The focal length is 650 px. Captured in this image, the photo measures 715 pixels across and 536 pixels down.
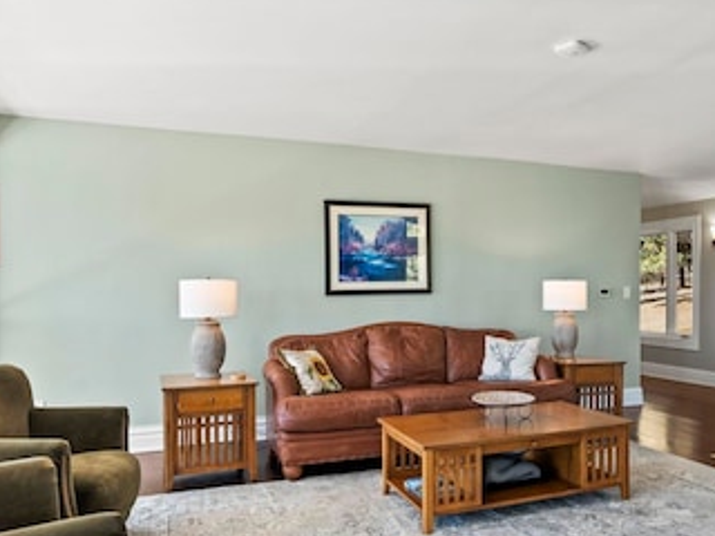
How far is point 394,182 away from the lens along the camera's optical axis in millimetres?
5554

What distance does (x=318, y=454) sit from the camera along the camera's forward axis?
13.5 ft

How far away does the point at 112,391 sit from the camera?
16.2ft

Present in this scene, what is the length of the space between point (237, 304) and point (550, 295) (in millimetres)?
2491

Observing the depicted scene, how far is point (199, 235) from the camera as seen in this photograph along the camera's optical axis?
5.15m

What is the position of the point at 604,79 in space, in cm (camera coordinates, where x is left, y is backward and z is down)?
(-139, -352, -106)

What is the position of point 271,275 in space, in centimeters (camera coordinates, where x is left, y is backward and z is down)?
(64, -527, 7)

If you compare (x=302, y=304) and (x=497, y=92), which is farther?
(x=302, y=304)

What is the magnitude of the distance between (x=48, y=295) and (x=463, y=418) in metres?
3.04

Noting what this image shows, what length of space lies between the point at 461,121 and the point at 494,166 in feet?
4.38

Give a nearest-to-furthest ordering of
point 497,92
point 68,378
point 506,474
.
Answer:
point 506,474
point 497,92
point 68,378

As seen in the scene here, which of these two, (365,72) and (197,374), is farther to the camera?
(197,374)

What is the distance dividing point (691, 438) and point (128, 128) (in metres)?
4.74

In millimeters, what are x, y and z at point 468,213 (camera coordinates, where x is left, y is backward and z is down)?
(-1004, -5740, -483)

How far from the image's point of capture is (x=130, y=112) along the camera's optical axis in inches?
184

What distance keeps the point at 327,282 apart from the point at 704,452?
3.12 metres

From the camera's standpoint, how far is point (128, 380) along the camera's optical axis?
4.99m

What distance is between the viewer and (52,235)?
4.89 meters

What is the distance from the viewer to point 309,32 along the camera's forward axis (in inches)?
121

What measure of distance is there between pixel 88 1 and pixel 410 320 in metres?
3.43

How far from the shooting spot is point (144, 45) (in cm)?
335

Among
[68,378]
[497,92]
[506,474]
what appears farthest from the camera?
[68,378]

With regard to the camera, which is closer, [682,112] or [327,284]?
[682,112]
